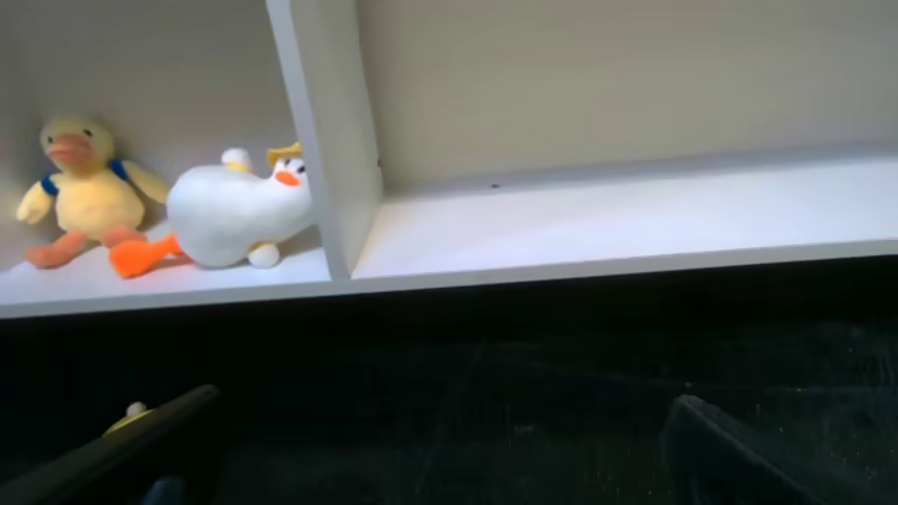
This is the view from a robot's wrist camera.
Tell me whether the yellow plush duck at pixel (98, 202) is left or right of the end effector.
left
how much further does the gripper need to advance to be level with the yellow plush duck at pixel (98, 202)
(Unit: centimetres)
29.6
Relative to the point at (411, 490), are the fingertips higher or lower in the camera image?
higher
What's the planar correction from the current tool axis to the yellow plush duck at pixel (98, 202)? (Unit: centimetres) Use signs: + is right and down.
(-31.1, 7.4)
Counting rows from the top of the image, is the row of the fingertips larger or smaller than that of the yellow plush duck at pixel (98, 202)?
larger
